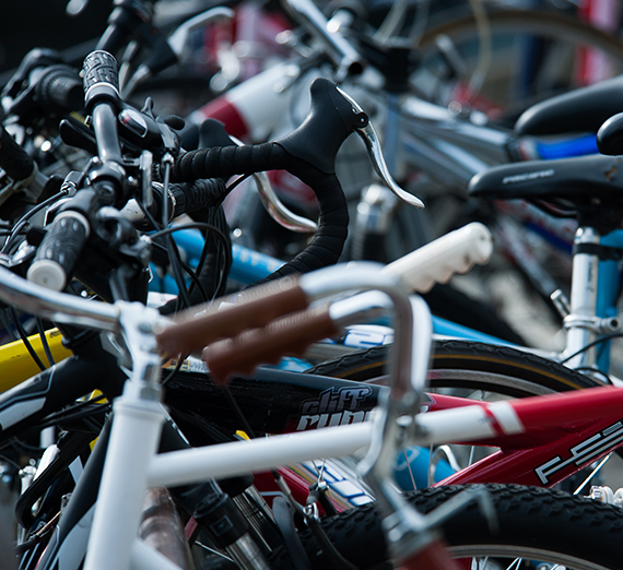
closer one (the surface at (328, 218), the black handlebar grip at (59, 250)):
black handlebar grip at (59, 250)
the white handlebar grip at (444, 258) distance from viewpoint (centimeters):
81
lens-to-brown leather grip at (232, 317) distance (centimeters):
75
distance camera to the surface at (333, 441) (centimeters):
80
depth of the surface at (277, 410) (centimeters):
105
